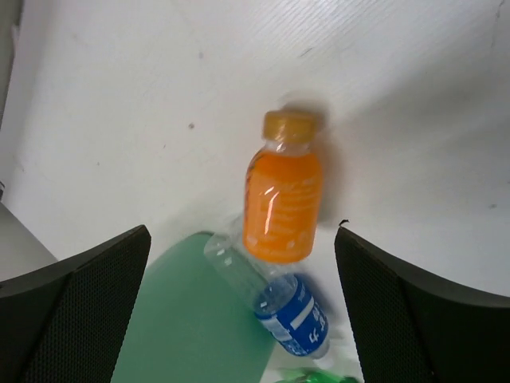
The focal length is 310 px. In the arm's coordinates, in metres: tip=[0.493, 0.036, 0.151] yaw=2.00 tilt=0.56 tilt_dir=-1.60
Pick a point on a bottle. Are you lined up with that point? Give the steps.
Bottle: pixel (284, 175)
Where the gripper would land: (334, 125)
Error right in the picture ≈ -0.015 m
Error up in the picture ≈ -0.018 m
Picture right, in the arm's axes = (cos(yaw), sin(yaw)) = (cos(2.00), sin(2.00)) = (-0.416, 0.909)
Picture up, in the arm's axes = (-sin(yaw), cos(yaw)) = (-0.909, -0.416)
Move = error right · picture right + error up · picture up = -0.015 · (-0.416, 0.909) + (-0.018) · (-0.909, -0.416) = (0.023, -0.006) m
New position = tip + move = (0.493, 0.036) + (0.023, -0.006) = (0.516, 0.030) m
Length of the move = √(0.023² + (-0.006)²) = 0.024 m
Lined up (within 0.02 m)? 0.024 ≥ 0.02, so no
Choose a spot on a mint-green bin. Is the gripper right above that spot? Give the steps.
Mint-green bin: pixel (192, 333)
Where the gripper would land: (334, 125)
Error right in the picture ≈ -0.074 m
Error up in the picture ≈ -0.188 m
Picture right, in the arm's axes = (cos(yaw), sin(yaw)) = (cos(2.00), sin(2.00)) = (-0.416, 0.909)
Picture up, in the arm's axes = (-sin(yaw), cos(yaw)) = (-0.909, -0.416)
Move = error right · picture right + error up · picture up = -0.074 · (-0.416, 0.909) + (-0.188) · (-0.909, -0.416) = (0.202, 0.011) m
New position = tip + move = (0.493, 0.036) + (0.202, 0.011) = (0.695, 0.047) m
Length of the move = √(0.202² + 0.011²) = 0.202 m
Lined up (within 0.02 m)? 0.202 ≥ 0.02, so no
